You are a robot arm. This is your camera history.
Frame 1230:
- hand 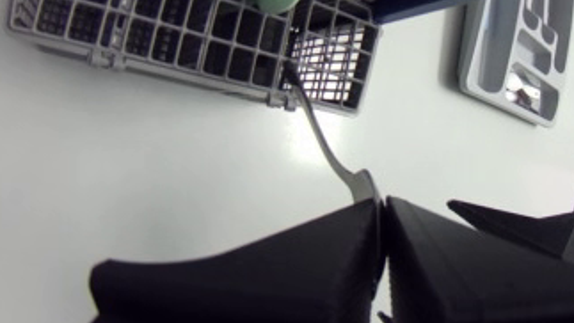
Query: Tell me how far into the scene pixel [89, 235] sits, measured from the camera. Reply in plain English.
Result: Relative to the camera, pixel [89, 235] sits at a depth of 11.6 in.
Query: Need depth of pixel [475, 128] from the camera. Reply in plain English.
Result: Along the camera's viewing axis, pixel [475, 128] is 20.0 in out.
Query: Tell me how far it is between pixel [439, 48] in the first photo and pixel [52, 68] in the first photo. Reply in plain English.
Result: The distance from pixel [439, 48] in the first photo to pixel [52, 68] in the first photo is 16.5 in.
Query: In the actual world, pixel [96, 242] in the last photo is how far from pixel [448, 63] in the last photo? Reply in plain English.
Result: distance from pixel [96, 242] in the last photo to pixel [448, 63] in the last photo is roughly 17.2 in
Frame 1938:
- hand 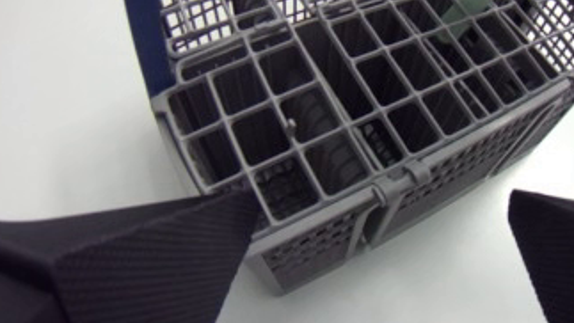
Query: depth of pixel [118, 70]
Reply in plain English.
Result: The z-distance from the camera to pixel [118, 70] is 11.9 in.
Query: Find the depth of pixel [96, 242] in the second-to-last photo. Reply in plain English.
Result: Pixel [96, 242] in the second-to-last photo is at a depth of 11.8 in.
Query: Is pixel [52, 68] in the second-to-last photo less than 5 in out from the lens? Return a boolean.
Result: false
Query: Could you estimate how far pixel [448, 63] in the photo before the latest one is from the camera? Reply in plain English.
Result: Relative to the camera, pixel [448, 63] in the photo before the latest one sits at a depth of 18.2 in.
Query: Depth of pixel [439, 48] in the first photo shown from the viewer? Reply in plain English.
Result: Pixel [439, 48] in the first photo shown has a depth from the camera of 17.8 in.
